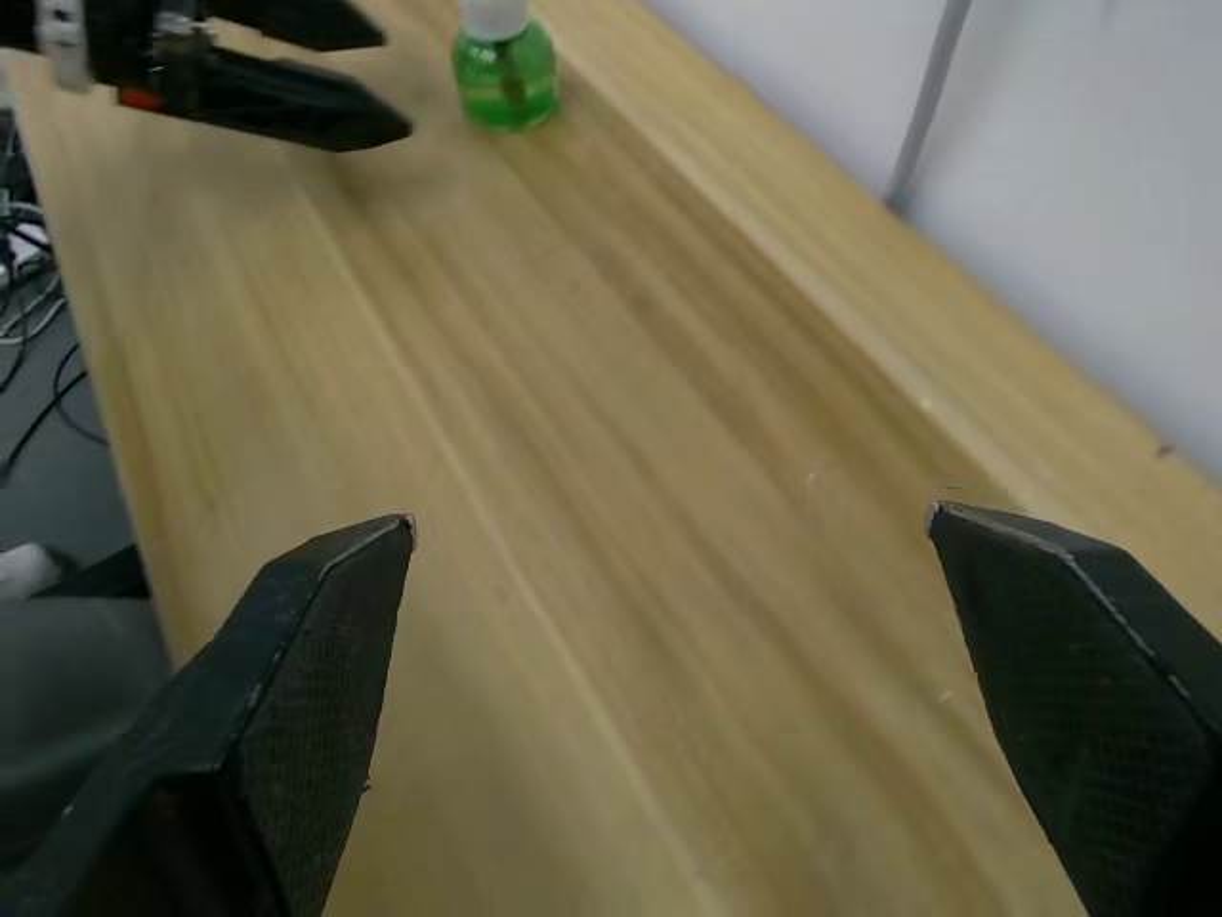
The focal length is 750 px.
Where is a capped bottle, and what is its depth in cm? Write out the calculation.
Pixel: (505, 67)
Edges: (453, 65), (556, 65)
Apparent span = 556 - 453 = 103 px
Actual span: about 4.7 cm
Distance = focal length * actual span / apparent span = 750 * 4.7 / 103 = 34.2 cm
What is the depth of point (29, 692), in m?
0.31
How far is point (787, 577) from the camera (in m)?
0.22
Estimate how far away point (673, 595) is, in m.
0.22
